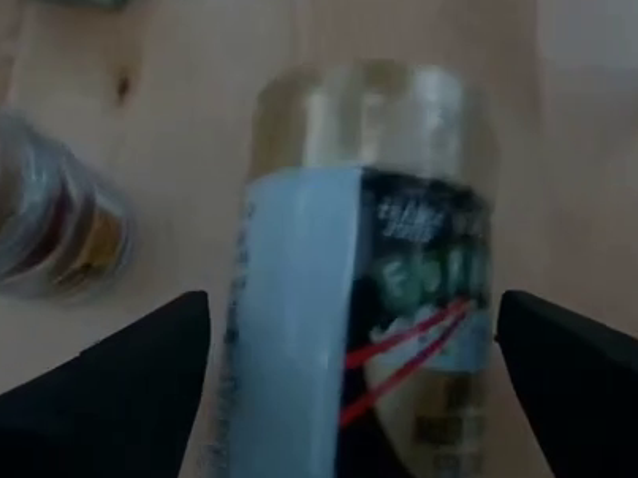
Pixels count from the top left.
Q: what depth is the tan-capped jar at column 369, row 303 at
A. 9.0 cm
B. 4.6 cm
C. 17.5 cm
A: A
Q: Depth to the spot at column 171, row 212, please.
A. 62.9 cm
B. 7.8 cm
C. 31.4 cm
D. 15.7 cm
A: D
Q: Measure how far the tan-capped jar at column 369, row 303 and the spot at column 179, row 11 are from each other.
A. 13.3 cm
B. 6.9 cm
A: A
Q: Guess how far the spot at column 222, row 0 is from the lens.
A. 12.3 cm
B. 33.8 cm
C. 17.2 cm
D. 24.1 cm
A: C
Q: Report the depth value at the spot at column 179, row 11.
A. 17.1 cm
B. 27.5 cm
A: A
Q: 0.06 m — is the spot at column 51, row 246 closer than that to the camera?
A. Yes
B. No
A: B
